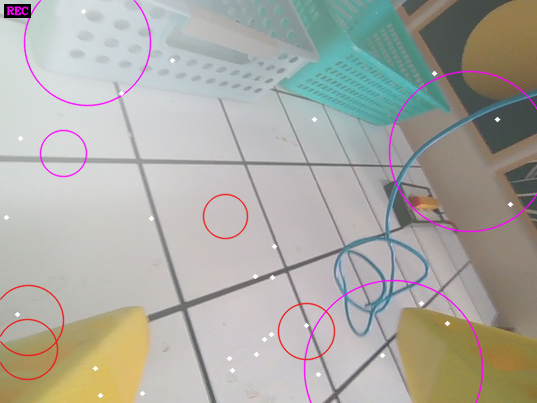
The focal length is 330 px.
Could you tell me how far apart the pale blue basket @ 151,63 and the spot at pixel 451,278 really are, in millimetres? Somewhere around 513 mm.
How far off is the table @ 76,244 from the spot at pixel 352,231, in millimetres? Best guess: 279 mm.
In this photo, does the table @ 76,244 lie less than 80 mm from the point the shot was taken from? Nope
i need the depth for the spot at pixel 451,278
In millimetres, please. Depth: 515 mm.
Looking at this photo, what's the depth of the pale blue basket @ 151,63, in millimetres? Maybe 226 mm.
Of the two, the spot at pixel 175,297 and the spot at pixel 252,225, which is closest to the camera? It's the spot at pixel 175,297.
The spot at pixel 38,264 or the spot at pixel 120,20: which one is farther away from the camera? The spot at pixel 120,20 sits farther back.
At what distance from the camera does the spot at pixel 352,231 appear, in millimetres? Close to 372 mm.
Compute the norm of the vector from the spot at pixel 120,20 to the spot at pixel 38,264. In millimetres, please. Estimated: 137 mm.
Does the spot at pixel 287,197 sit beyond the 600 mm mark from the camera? Nope
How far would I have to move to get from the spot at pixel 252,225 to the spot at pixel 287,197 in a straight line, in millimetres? About 62 mm, straight-line.
